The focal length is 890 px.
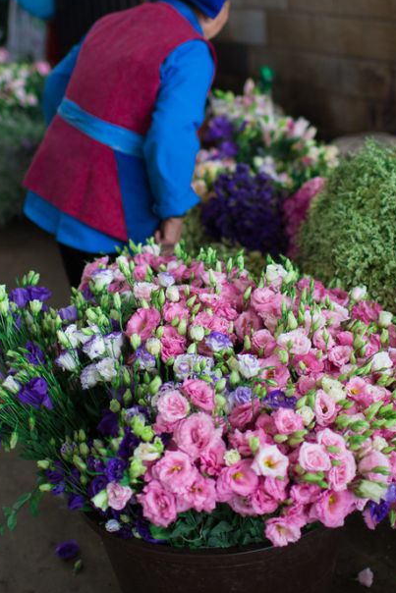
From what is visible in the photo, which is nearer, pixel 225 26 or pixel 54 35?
pixel 225 26

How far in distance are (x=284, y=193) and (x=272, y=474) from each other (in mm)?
1921

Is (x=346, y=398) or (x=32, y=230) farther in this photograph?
(x=32, y=230)

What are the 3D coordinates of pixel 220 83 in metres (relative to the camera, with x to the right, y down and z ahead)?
(0.16, -1.49, 6.19)

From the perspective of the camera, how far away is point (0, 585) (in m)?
2.77

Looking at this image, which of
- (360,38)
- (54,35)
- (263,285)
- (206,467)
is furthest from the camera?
(54,35)

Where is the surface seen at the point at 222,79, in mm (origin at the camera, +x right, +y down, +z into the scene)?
(171, -1515, 6160)

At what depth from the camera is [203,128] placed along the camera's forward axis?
169 inches

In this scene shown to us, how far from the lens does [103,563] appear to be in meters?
2.82

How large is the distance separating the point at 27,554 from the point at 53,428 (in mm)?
957

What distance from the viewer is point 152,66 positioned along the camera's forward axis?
2993 millimetres

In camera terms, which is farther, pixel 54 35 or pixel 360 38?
pixel 54 35

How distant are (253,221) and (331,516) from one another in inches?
67.4

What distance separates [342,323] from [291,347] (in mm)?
296

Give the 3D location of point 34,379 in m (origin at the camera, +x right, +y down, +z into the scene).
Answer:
(-0.37, 0.19, 2.05)

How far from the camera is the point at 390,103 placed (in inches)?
186

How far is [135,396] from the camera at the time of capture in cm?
202

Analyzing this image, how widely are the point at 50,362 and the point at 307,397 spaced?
64cm

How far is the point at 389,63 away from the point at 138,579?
336 centimetres

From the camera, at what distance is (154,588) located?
2100 millimetres

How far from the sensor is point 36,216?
3.47 meters

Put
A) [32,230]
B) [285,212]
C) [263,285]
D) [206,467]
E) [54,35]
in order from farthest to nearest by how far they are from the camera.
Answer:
[54,35] > [32,230] > [285,212] > [263,285] > [206,467]

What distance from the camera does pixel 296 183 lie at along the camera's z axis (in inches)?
143
